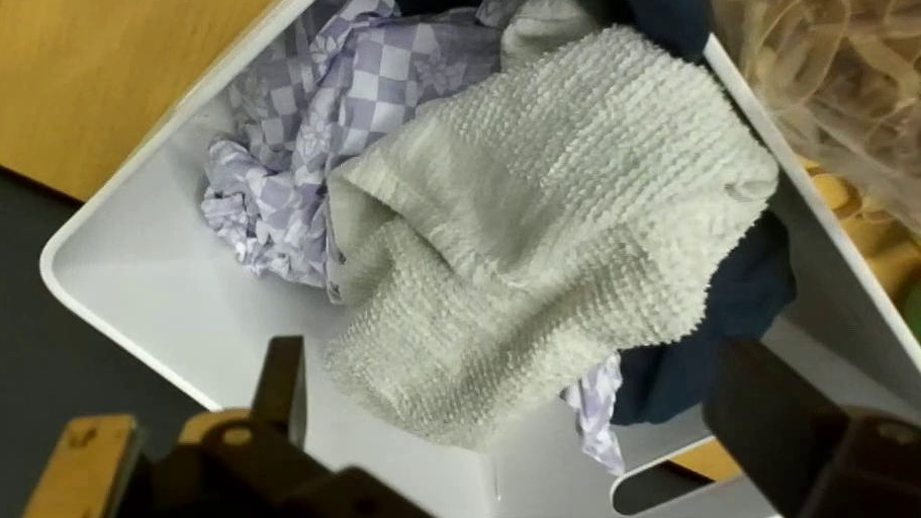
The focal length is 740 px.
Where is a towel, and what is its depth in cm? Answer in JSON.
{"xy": [543, 214], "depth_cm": 28.9}
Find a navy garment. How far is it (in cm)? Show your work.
Location: (668, 371)
Opposite edges: (614, 423), (788, 253)
Size in pixels = √((788 − 614)² + (423 − 253)²) = 243 px
Real size ≈ 12.5 cm
Depth = focal length × real size / size in pixels = 740 × 12.5 / 243 = 38.1 cm
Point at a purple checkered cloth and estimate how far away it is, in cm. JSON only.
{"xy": [336, 85], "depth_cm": 36.0}
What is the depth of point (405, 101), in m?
0.355
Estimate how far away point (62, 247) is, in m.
0.338
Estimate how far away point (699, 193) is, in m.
0.271
